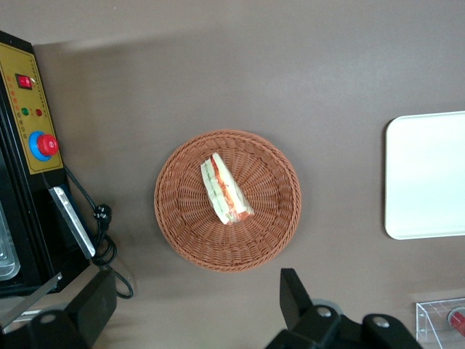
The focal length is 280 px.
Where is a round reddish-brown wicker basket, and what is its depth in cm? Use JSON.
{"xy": [182, 225], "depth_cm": 60.9}
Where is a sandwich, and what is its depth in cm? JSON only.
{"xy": [225, 191], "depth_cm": 51.5}
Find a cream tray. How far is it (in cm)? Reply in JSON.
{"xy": [428, 174], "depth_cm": 59.3}
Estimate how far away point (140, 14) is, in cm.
55.7
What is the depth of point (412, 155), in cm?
58.7
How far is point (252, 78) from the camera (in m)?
0.572
